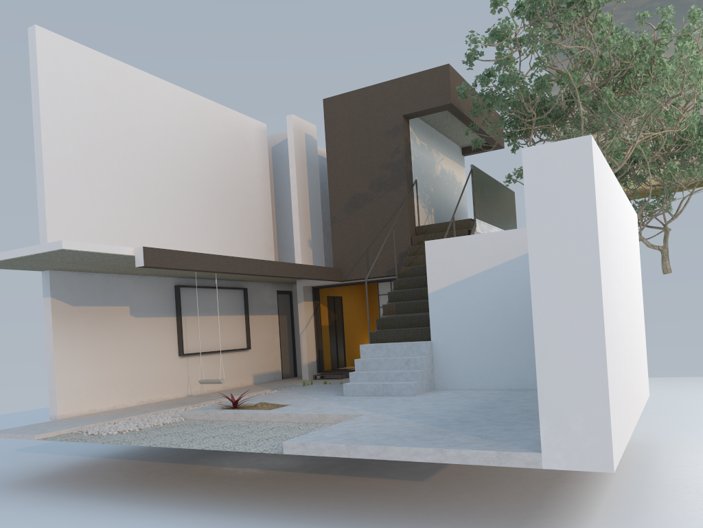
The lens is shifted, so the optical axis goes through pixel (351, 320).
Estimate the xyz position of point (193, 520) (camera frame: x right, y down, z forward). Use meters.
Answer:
(-1.53, 1.92, 5.87)

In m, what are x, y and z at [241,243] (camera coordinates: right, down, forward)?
(-2.30, -1.65, 12.75)

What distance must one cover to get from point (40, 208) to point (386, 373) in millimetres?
5647

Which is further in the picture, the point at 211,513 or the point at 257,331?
the point at 257,331

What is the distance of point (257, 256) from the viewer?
1317 centimetres

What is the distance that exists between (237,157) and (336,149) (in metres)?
2.16

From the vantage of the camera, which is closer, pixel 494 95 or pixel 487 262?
pixel 487 262

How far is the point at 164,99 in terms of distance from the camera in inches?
436

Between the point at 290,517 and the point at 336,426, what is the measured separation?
3.33 ft

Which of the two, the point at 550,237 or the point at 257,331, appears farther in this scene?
the point at 257,331

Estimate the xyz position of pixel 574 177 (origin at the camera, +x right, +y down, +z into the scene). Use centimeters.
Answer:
(158, -102, 429)

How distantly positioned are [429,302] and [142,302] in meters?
4.89

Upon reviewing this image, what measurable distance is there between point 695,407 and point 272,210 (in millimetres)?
9782

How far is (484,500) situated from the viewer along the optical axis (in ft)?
19.4

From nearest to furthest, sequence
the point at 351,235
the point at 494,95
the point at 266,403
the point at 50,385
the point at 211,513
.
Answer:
the point at 211,513 → the point at 266,403 → the point at 50,385 → the point at 494,95 → the point at 351,235

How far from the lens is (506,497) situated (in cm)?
597

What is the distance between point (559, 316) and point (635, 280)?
10.4 ft

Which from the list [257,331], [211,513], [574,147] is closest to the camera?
[574,147]

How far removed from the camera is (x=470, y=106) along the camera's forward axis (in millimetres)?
12164

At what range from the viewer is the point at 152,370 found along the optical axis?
34.3ft

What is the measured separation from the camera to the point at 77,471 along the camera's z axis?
27.9ft

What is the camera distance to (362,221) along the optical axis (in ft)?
39.7

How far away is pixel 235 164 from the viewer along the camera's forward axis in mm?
12710
